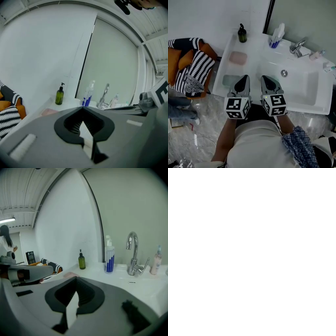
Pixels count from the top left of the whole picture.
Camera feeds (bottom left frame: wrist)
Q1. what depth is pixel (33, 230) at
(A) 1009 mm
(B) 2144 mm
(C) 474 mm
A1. B

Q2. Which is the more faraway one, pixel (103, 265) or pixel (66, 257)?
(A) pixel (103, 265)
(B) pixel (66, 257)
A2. B

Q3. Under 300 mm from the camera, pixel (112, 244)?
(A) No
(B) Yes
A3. A

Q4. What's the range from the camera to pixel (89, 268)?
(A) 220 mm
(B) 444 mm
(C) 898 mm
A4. B

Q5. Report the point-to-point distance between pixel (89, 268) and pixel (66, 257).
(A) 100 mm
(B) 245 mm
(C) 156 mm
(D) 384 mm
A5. D

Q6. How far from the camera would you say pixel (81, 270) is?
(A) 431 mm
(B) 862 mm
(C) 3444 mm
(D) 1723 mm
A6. A

